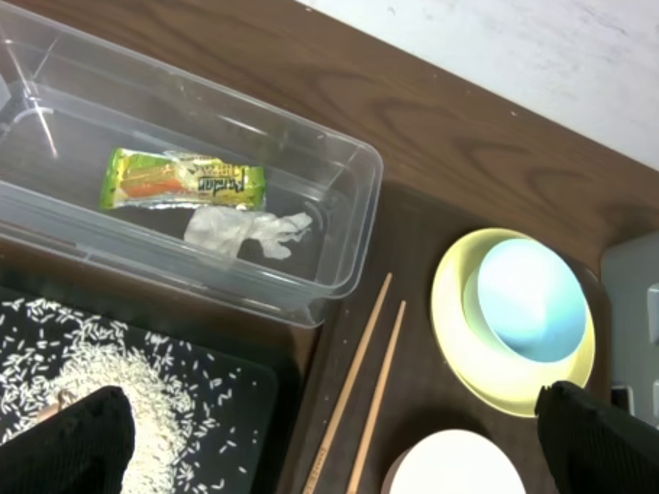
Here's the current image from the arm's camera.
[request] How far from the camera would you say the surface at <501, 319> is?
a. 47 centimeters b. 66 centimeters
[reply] a
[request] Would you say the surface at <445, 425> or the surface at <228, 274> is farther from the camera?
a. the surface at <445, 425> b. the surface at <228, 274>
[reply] a
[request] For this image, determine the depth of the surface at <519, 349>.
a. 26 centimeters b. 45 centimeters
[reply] b
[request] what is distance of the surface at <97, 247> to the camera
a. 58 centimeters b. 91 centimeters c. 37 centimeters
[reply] c
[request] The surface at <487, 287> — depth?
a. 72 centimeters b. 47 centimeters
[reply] b
